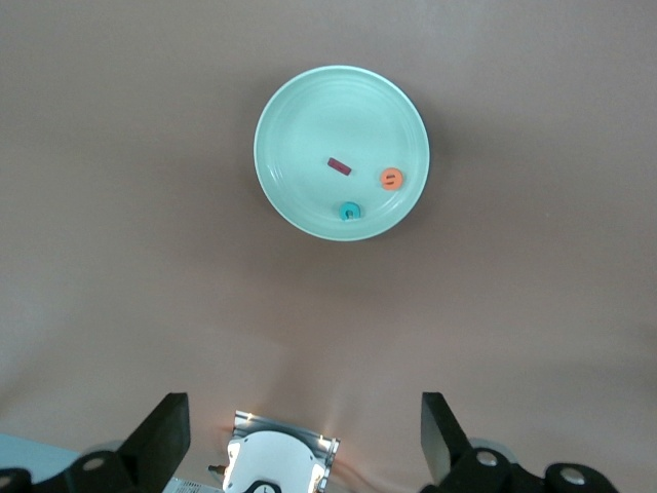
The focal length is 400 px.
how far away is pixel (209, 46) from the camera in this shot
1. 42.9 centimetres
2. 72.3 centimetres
1
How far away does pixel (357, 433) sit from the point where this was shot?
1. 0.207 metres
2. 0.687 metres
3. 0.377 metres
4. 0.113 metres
2
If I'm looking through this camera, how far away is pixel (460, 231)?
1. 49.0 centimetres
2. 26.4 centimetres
1
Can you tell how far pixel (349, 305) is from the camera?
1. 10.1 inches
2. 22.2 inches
2
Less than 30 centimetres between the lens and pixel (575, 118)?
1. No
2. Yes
1
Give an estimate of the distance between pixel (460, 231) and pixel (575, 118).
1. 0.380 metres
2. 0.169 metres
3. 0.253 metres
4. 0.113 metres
2
